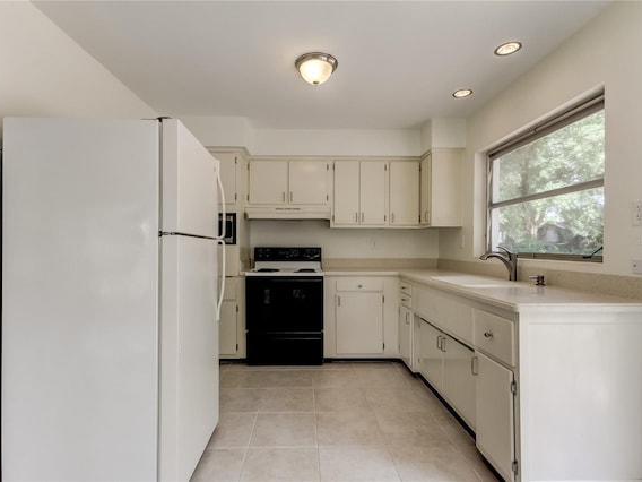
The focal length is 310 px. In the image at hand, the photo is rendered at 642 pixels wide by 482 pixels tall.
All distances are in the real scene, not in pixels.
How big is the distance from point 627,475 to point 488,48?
7.32 feet

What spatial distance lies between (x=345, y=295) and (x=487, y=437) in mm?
1705

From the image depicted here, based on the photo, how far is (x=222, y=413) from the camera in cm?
214

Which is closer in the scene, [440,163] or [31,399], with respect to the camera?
[31,399]

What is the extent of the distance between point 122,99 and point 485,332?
2.86 meters

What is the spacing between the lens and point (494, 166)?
2.84m

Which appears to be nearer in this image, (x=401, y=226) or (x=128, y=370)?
(x=128, y=370)

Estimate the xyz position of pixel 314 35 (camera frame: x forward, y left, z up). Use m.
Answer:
(1.77, 0.04, 1.16)

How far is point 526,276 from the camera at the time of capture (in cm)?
219

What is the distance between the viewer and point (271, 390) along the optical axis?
2481mm

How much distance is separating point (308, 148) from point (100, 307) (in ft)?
8.15

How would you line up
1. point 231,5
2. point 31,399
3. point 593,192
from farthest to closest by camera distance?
1. point 593,192
2. point 231,5
3. point 31,399

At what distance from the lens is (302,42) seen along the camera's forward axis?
1827mm

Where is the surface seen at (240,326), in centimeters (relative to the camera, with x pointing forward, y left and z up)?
(304, 80, -84)

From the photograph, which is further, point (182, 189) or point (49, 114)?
point (49, 114)

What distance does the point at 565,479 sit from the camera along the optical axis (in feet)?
4.49

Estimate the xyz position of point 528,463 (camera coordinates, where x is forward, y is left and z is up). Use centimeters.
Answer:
(136, -88, -95)

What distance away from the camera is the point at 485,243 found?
2.87 m

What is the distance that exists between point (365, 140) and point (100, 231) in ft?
8.78

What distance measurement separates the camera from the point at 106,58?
1.98 metres

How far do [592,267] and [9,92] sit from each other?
118 inches

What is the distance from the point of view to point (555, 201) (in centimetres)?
211

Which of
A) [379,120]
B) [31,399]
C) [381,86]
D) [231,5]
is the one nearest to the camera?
[31,399]
